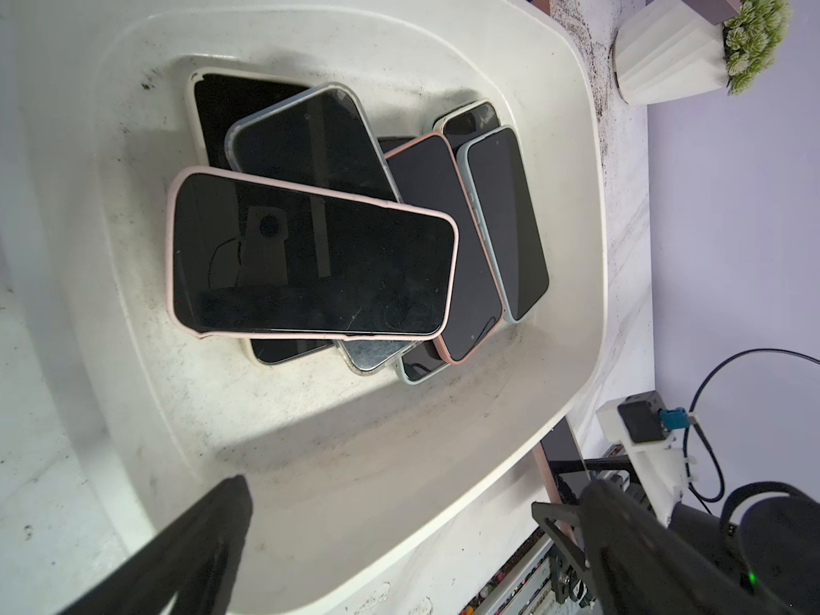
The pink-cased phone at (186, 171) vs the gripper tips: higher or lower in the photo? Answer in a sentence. The pink-cased phone at (186, 171) is higher in the photo.
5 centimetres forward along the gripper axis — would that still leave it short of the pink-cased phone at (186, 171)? yes
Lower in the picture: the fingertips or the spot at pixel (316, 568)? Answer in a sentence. In the picture, the spot at pixel (316, 568) appears lower than the fingertips.
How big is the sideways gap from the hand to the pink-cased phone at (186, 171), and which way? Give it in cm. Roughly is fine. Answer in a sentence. The lateral shift required before the jaws line up with the pink-cased phone at (186, 171) is 11 centimetres to the left.
